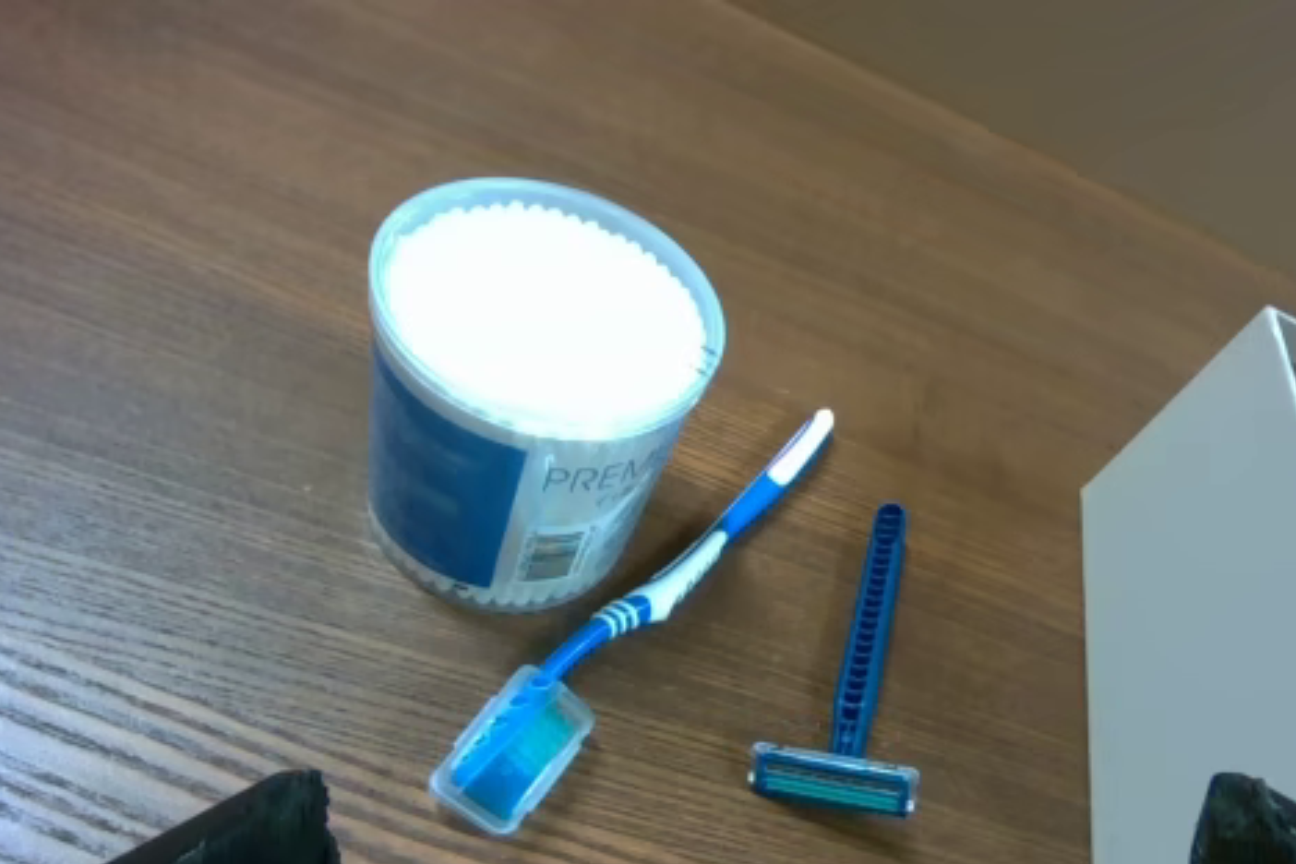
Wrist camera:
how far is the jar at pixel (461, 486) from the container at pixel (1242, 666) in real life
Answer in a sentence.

That's roughly 205 mm.

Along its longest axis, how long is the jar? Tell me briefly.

109 mm or so.

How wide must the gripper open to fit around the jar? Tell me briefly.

Just about 73 mm.

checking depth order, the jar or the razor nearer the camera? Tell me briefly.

Should be the jar.

